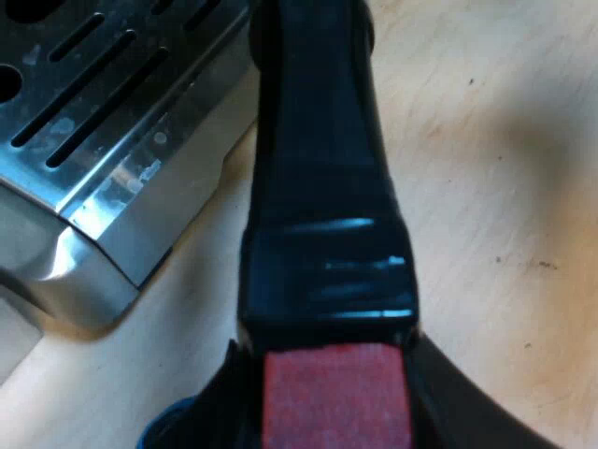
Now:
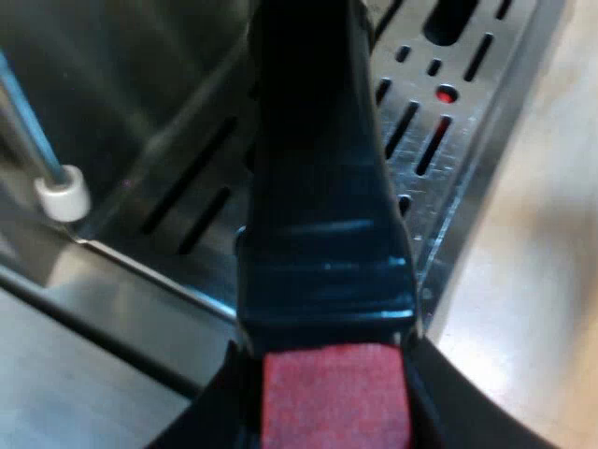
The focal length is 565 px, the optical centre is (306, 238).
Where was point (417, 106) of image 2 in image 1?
out of view
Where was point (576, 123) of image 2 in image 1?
[422, 19]
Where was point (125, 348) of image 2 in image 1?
out of view
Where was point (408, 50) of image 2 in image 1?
out of view
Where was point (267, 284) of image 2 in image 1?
moved
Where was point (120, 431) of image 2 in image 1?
out of view
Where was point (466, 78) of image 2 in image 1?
out of view
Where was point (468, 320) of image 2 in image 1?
hidden
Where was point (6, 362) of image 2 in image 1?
out of view
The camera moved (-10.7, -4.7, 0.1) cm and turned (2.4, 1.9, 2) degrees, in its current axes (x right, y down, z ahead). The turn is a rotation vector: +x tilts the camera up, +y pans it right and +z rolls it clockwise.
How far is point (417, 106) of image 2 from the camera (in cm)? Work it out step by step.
In image 1: out of view, so can't triangulate
Depth ≈ 25.4 cm
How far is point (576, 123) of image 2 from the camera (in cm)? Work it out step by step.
In image 1: (422, 19)
Lens distortion: small
Corrected for the turn = (422, 19) rotated by (-2.4, -1.9, -2) degrees = (394, 44)
Disparity in x = 394 − 576 = -182 px
Pixels from centre = 394 − 306 = 88 px
Depth = (focal length × move right − pixels from centre × move ahead) / disparity = (565 × (-10.7) − 88 × 0.1) / (-182) = (-6045.5 − 8.8) / (-182) = -6054.3 / (-182) = 33.3 cm
